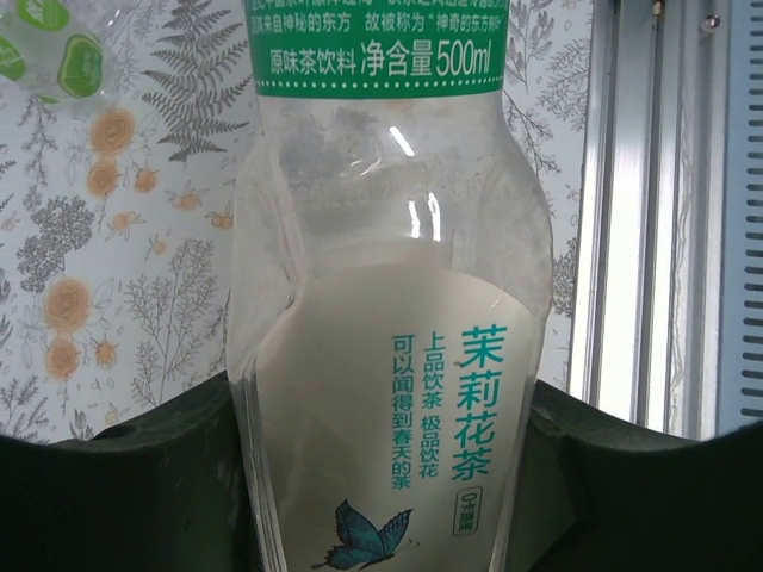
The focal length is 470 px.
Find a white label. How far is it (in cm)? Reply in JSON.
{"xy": [396, 370], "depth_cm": 6.7}
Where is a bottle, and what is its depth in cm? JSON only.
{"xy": [390, 294], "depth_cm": 6.3}
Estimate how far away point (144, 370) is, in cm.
34.9
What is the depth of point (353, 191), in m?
0.064
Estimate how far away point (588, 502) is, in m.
0.061
